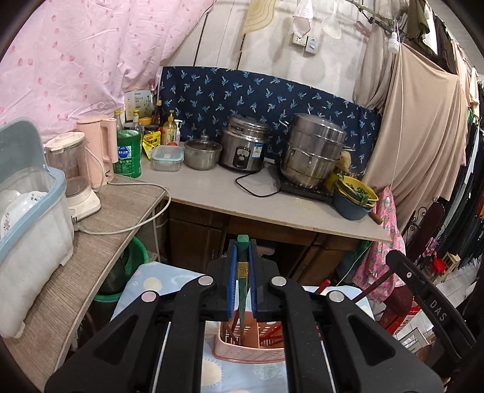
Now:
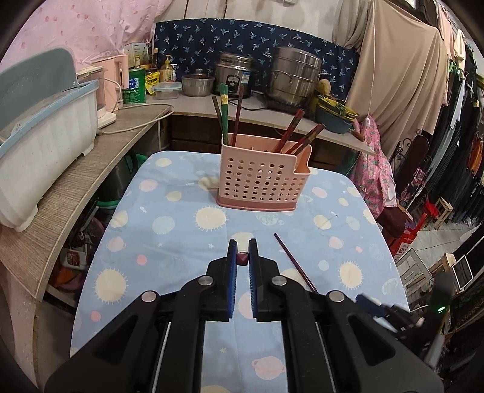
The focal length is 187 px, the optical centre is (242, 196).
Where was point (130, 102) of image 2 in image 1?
[122, 173]
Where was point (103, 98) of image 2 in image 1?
[88, 171]
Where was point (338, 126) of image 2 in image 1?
[357, 212]
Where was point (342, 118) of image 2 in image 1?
[363, 206]
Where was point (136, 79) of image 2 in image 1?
[129, 147]
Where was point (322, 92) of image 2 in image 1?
[341, 168]
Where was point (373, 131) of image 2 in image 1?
[390, 209]
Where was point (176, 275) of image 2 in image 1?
out of view
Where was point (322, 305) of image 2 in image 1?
on the gripper
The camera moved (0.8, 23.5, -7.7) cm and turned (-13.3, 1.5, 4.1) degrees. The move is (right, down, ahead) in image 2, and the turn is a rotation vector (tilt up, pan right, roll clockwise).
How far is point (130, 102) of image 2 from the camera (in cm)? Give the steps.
Match in image 1: (122, 173)
Lens distortion: too large to triangulate
Estimated depth ~ 65.6 cm
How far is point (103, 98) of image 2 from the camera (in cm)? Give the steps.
Match in image 1: (88, 171)
Lens distortion: too large to triangulate
Estimated depth ~ 47.4 cm
